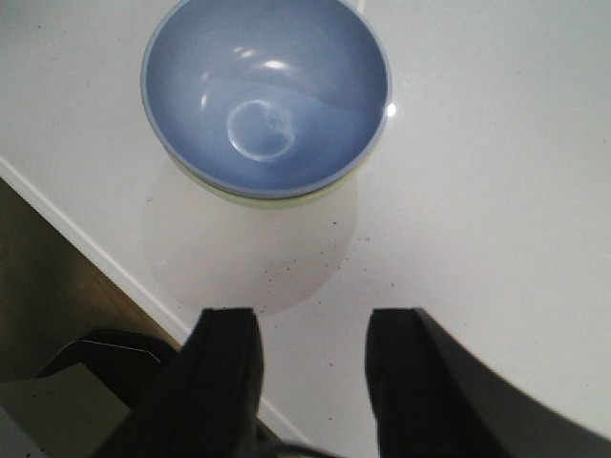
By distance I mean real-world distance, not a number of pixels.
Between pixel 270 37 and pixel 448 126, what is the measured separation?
0.447 feet

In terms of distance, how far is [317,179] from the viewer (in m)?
0.282

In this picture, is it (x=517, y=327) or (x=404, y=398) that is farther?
(x=517, y=327)

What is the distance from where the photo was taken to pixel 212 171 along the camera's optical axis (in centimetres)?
27.7

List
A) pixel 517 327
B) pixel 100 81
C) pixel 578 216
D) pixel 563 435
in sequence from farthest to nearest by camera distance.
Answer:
pixel 100 81
pixel 578 216
pixel 517 327
pixel 563 435

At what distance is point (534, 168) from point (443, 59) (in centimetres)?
10.3

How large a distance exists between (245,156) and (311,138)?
0.148ft

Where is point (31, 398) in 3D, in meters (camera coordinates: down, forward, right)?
(0.252, 0.663, -0.380)

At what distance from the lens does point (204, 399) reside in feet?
0.270

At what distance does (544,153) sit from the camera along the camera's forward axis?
0.325 metres

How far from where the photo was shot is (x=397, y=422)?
0.083 meters

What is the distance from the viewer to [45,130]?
32.7 cm

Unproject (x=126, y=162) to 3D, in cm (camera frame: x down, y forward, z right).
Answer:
(-3.7, 32.0, -11.9)

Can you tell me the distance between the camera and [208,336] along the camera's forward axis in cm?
9.9

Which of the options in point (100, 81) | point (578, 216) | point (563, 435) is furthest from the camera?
point (100, 81)

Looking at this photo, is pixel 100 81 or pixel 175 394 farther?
pixel 100 81

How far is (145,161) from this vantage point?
1.051ft

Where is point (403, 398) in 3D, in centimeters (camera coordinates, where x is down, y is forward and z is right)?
(3.3, 8.5, 1.8)

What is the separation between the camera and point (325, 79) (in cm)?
31.1

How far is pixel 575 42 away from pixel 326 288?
0.873ft

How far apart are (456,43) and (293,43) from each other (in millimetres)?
132

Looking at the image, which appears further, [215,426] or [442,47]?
[442,47]

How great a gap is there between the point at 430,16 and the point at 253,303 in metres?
0.255
